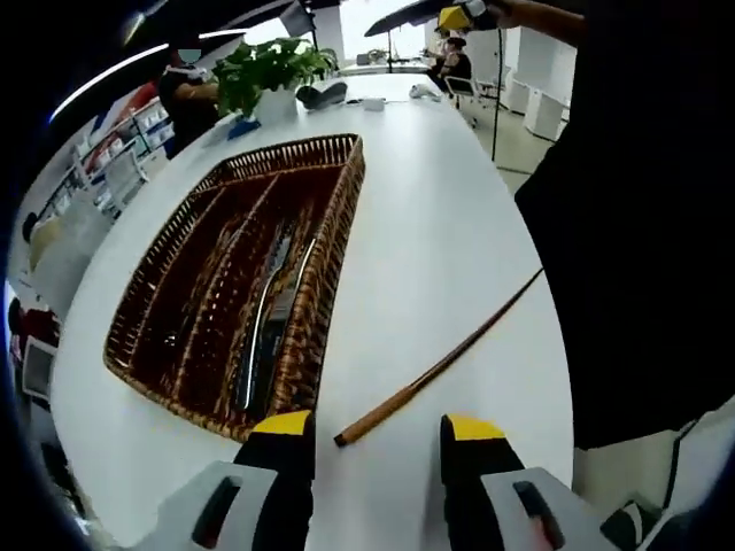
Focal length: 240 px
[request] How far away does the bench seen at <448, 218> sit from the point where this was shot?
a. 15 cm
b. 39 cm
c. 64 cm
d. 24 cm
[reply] d.
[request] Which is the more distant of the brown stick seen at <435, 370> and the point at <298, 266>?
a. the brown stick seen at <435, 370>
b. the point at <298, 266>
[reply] b.
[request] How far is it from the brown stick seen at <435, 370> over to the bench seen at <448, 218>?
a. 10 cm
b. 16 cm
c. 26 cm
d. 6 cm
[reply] b.
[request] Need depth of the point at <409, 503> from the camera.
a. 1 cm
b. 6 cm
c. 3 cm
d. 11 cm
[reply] d.
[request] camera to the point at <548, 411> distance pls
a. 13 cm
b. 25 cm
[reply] a.
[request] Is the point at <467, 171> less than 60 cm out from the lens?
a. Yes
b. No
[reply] a.
